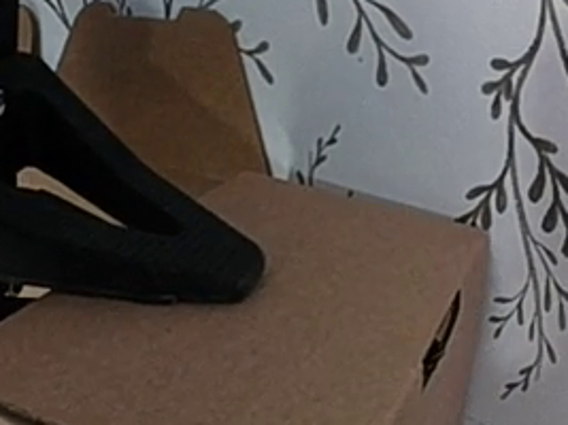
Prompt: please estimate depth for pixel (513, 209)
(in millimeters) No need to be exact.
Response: 157 mm from the camera.

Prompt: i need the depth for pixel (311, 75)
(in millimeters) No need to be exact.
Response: Close to 180 mm.

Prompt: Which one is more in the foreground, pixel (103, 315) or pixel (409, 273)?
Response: Pixel (103, 315), by the look of it.

